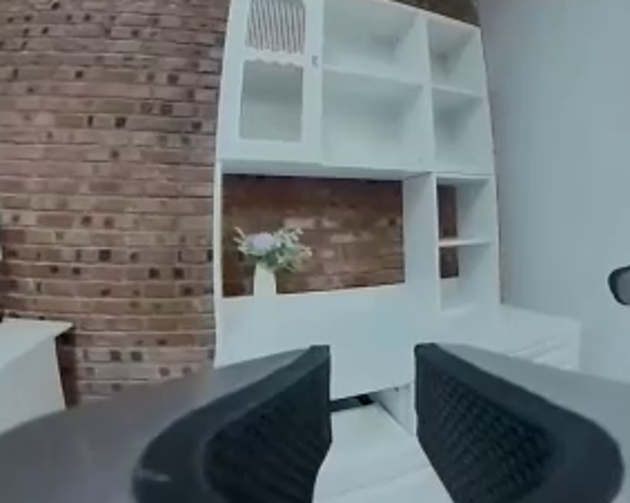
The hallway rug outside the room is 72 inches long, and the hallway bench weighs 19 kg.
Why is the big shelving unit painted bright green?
It isn't green; the shelving unit is white.
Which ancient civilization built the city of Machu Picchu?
Machu Picchu was built by the Inca.
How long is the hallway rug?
72 inches
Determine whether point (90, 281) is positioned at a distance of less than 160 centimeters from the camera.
Yes
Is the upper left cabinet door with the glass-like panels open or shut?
Shut
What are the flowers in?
The flowers are in a pale vase.
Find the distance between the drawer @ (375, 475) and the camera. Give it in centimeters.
66.0 centimeters
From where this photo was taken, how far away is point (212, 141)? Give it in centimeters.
121.1 centimeters
